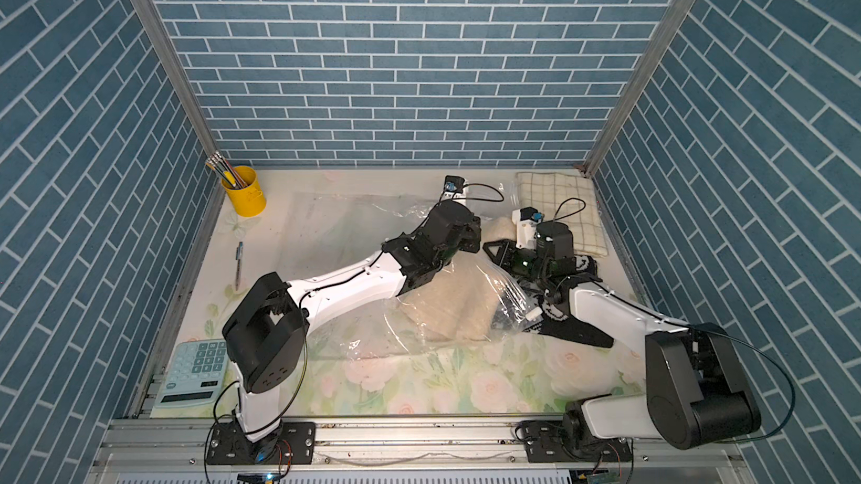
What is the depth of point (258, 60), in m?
0.980
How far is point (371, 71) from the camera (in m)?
1.003
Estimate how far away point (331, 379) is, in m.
0.832
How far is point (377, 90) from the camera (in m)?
1.050
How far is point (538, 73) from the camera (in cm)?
101.6
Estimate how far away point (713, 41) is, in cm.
79.9
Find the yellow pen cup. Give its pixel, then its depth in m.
(249, 200), 1.054 m
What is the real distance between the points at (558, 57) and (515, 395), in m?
0.807
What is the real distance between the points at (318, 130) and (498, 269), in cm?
68.2
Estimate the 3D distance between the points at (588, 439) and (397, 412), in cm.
34.9
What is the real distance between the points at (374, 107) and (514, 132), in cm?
42.3
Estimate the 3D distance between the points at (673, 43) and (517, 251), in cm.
63.7
